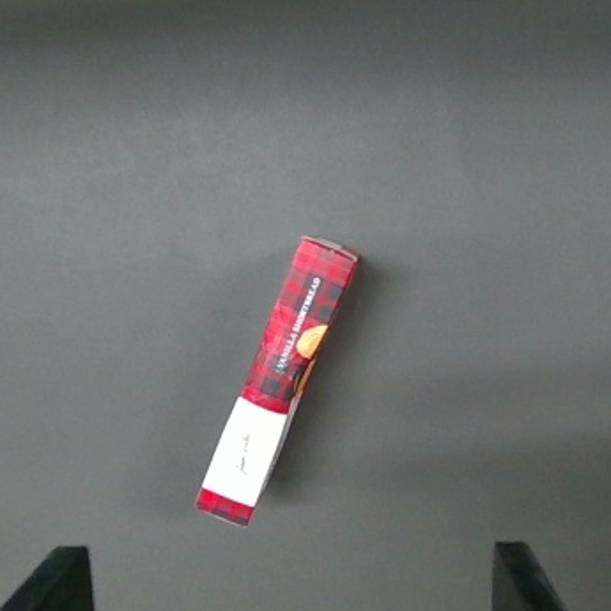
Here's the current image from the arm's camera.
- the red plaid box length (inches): 8.4
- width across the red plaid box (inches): 1.5
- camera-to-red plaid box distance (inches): 18.6
